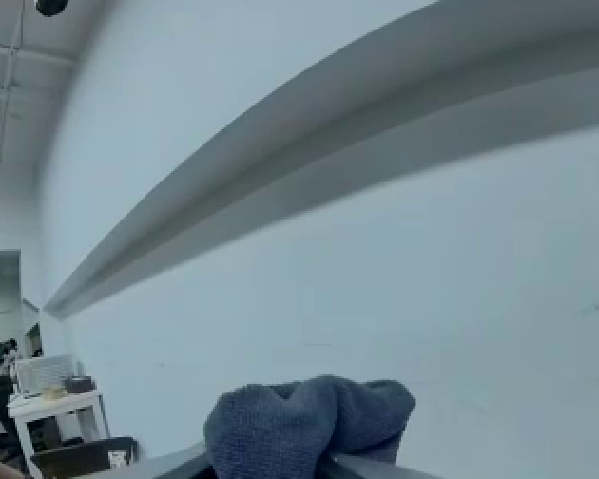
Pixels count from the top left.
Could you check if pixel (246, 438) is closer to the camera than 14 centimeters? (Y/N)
Y.
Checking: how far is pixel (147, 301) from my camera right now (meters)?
Its depth is about 1.015 meters.
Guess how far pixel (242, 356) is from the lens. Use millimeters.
Approximately 693 millimeters.
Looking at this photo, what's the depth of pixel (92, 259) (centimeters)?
It's about 110.4 centimeters away.
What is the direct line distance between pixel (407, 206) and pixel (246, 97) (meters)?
0.338 meters
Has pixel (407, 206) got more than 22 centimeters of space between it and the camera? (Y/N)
Y.
